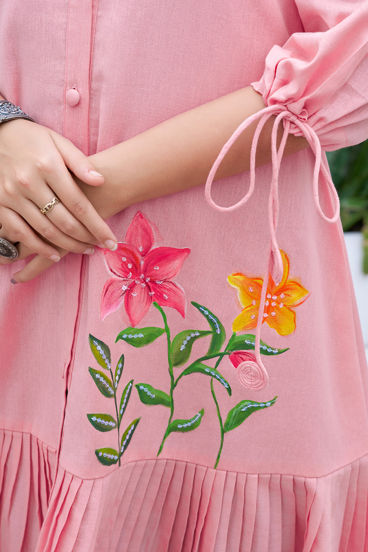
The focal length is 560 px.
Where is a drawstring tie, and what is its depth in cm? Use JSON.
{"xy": [273, 196], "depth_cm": 49.6}
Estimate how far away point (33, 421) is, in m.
0.609
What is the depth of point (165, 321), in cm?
55.3
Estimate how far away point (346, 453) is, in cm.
59.4
